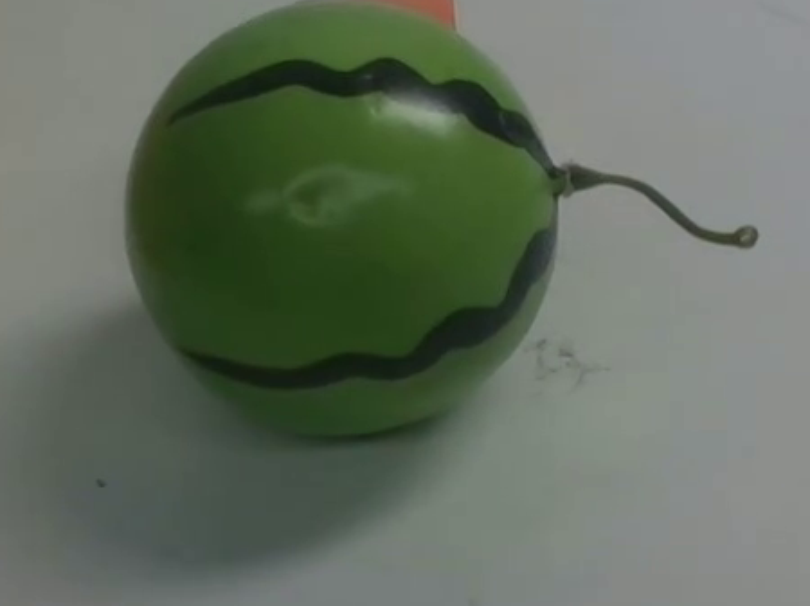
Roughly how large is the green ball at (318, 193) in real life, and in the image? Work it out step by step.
Real size ≈ 7.2 cm
Opposite edges: (188, 63), (494, 368)
Apparent size = √((494 − 188)² + (368 − 63)²) = 432 px
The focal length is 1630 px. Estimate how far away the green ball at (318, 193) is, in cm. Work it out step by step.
Distance = focal length × real size / apparent size = 1630 × 7.2 / 432 = 27.2 cm
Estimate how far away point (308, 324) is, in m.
0.258
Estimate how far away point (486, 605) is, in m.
0.270
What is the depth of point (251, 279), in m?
0.258
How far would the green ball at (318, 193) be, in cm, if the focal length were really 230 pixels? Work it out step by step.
Distance = focal length × real size / apparent size = 230 × 7.2 / 432 = 3.8 cm
